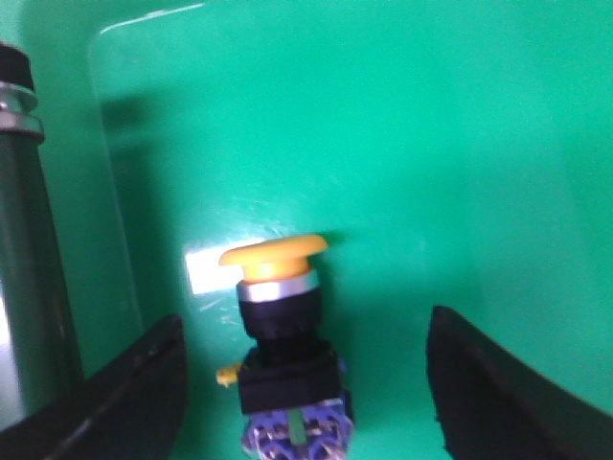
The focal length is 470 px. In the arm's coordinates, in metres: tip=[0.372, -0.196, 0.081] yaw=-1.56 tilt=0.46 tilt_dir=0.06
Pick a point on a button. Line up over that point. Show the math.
Button: at (284, 326)
Spot straight below the gripper: (317, 326)
Gap right in the picture: about -0.011 m
Gap up in the picture: about 0.001 m
Picture right, in the arm's axes = (cos(yaw), sin(yaw)) = (cos(-1.56), sin(-1.56)) = (0.011, -1.000)
Picture up, in the arm's axes = (-sin(yaw), cos(yaw)) = (1.000, 0.011)
Move = gap right * picture right + gap up * picture up = -0.011 * (0.011, -1.000) + 0.001 * (1.000, 0.011) = (0.001, 0.011) m
New position = tip + move = (0.372, -0.196) + (0.001, 0.011) = (0.373, -0.185) m
Length of the move = sqrt(0.001^2 + 0.011^2) = 0.011 m
Already lined up (within 0.02 m)? 0.011 < 0.02, so yes
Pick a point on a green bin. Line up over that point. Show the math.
Green bin: at (431, 144)
Spot straight below the gripper: (317, 326)
Gap right in the picture: about 0.046 m
Gap up in the picture: about 0.068 m
Picture right, in the arm's axes = (cos(yaw), sin(yaw)) = (cos(-1.56), sin(-1.56)) = (0.011, -1.000)
Picture up, in the arm's axes = (-sin(yaw), cos(yaw)) = (1.000, 0.011)
Move = gap right * picture right + gap up * picture up = 0.046 * (0.011, -1.000) + 0.068 * (1.000, 0.011) = (0.069, -0.045) m
New position = tip + move = (0.372, -0.196) + (0.069, -0.045) = (0.441, -0.241) m
Length of the move = sqrt(0.069^2 + (-0.045)^2) = 0.082 m
Already lined up (within 0.02 m)? 0.082 >= 0.02, so no
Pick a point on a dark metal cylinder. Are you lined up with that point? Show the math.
Dark metal cylinder: at (24, 240)
Spot straight below the gripper: (317, 326)
Gap right in the picture: about -0.078 m
Gap up in the picture: about 0.029 m
Picture right, in the arm's axes = (cos(yaw), sin(yaw)) = (cos(-1.56), sin(-1.56)) = (0.011, -1.000)
Picture up, in the arm's axes = (-sin(yaw), cos(yaw)) = (1.000, 0.011)
Move = gap right * picture right + gap up * picture up = -0.078 * (0.011, -1.000) + 0.029 * (1.000, 0.011) = (0.028, 0.078) m
New position = tip + move = (0.372, -0.196) + (0.028, 0.078) = (0.400, -0.118) m
Length of the move = sqrt(0.028^2 + 0.078^2) = 0.083 m
Lined up (within 0.02 m)? 0.083 >= 0.02, so no
